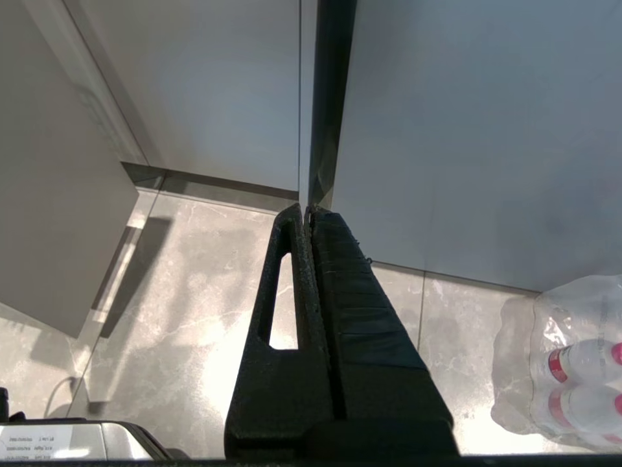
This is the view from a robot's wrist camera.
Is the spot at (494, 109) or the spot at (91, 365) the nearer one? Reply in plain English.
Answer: Out of the spot at (494, 109) and the spot at (91, 365), closest to the camera is the spot at (494, 109).
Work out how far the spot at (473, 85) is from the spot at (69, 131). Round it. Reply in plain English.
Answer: The real-world distance between the spot at (473, 85) and the spot at (69, 131) is approximately 21 inches.
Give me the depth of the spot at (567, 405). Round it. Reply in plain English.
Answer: In camera coordinates, the spot at (567, 405) has a depth of 24 inches.
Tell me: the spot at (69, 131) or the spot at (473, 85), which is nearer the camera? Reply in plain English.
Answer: Of the two, the spot at (69, 131) and the spot at (473, 85), the one nearest the camera is the spot at (473, 85).
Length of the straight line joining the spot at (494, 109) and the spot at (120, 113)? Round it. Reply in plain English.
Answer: The spot at (120, 113) lies at a distance from the spot at (494, 109) of about 22 inches.
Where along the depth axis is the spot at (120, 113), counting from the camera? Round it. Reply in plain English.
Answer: The z-distance from the camera to the spot at (120, 113) is 27 inches.
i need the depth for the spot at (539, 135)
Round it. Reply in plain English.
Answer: The spot at (539, 135) lies at roughly 18 inches from the camera.
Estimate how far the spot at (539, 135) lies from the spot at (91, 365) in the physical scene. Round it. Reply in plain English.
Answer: Straight-line distance, the spot at (91, 365) to the spot at (539, 135): 31 inches.
